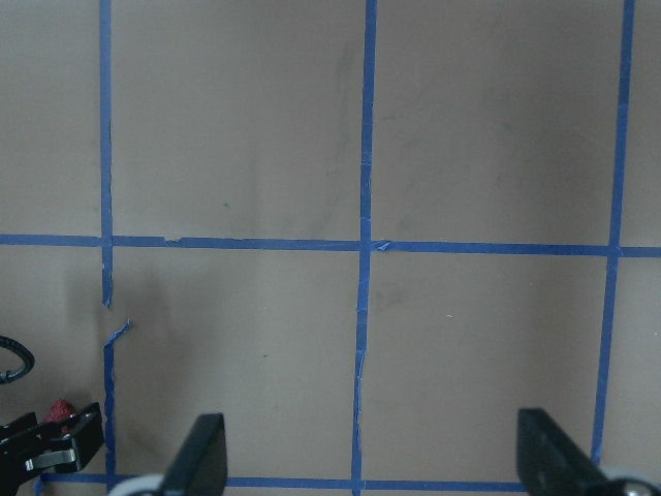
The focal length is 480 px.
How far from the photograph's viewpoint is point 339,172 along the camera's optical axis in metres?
0.45

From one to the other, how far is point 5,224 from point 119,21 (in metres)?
0.22

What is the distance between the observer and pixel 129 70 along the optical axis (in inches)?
17.37

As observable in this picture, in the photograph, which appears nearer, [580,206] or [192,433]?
[192,433]

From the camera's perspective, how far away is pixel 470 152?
44.8cm

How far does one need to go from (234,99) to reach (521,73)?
0.870ft

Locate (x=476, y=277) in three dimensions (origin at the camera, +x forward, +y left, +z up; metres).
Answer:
(0.458, -0.138, -0.027)

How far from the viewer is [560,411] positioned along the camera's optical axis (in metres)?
0.47

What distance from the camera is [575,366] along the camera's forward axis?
466mm

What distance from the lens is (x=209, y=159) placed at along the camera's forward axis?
448 millimetres

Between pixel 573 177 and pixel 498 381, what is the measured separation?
20.8cm

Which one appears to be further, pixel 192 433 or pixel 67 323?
pixel 67 323

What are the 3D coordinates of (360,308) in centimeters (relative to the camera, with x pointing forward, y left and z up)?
(46.1, -2.8, -5.6)

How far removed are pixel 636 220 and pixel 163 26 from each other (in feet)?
1.57

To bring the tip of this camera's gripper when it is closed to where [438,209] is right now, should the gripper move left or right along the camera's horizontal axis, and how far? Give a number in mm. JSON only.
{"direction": "right", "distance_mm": 88}

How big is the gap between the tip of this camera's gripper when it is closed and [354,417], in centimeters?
32.8

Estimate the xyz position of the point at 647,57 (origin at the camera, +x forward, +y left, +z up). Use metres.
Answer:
(0.440, -0.291, 0.178)

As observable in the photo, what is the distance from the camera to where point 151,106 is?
0.44 meters

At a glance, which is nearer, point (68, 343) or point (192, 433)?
point (192, 433)

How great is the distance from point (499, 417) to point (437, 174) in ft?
0.81

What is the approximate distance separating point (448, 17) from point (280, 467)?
0.46 meters

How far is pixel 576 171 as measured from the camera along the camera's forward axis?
449 mm

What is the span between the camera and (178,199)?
0.45 m

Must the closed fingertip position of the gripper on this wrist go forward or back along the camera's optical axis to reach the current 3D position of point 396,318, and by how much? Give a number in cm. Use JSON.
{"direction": "forward", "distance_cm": 30.1}

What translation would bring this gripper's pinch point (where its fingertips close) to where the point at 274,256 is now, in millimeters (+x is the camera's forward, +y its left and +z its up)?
(296, 67, 51)
